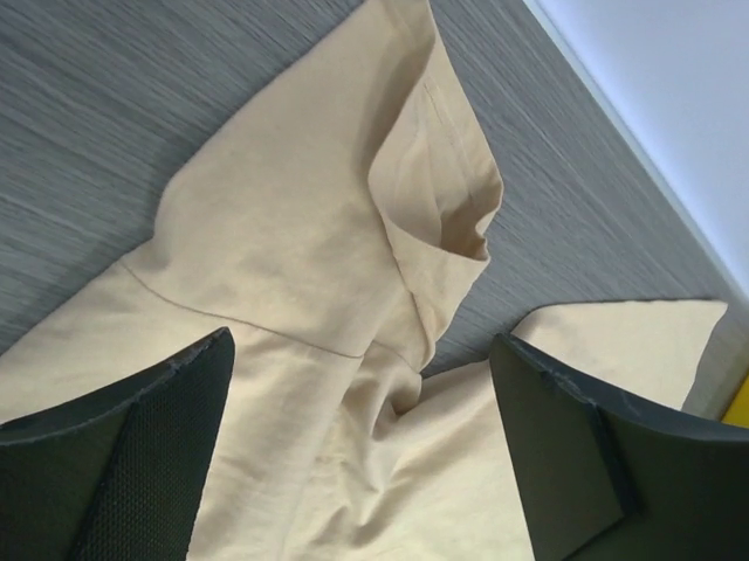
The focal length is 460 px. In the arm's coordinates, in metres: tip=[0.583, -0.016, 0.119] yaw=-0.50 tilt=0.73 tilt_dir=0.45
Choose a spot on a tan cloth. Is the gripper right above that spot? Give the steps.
Tan cloth: at (321, 228)
Going straight down, the gripper lands at: (277, 269)
Offset right in the image ≈ 0.023 m
Offset up in the image ≈ 0.018 m
Image right, in the arm's axes = (cos(yaw), sin(yaw)) = (cos(-0.50), sin(-0.50)) = (0.878, -0.479)
Image up, in the arm's axes = (-sin(yaw), cos(yaw)) = (0.479, 0.878)
Move = offset right × image right + offset up × image up = 0.023 × (0.878, -0.479) + 0.018 × (0.479, 0.878) = (0.029, 0.005) m
Goal = tip + move = (0.583, -0.016) + (0.029, 0.005) = (0.612, -0.011) m
Length of the move = √(0.029² + 0.005²) = 0.029 m
Lined up (within 0.02 m)? 0.029 ≥ 0.02, so no
